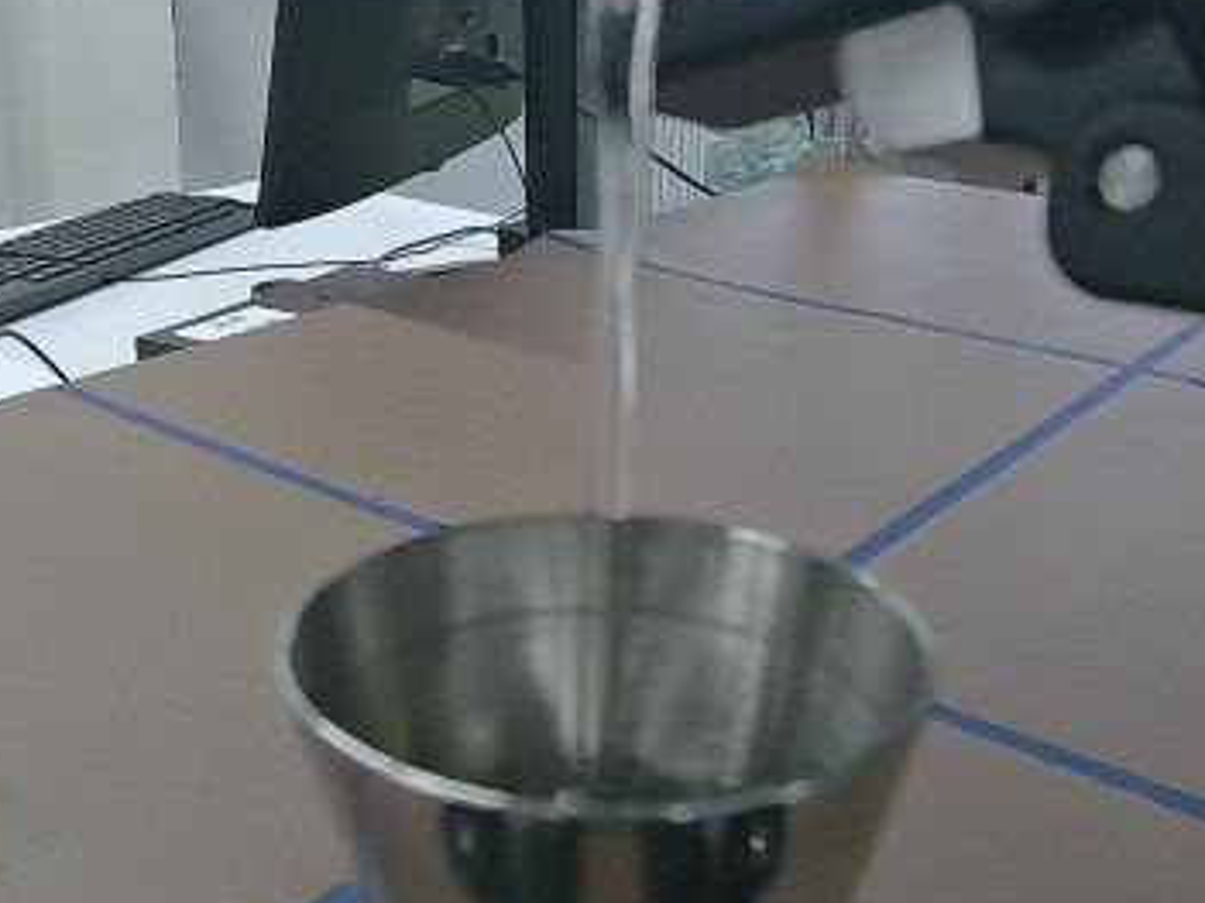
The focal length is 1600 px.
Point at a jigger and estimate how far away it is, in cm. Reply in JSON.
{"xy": [609, 739], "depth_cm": 15.8}
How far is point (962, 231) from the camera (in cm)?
114.8
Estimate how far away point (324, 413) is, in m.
0.769
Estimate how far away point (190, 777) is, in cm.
47.0
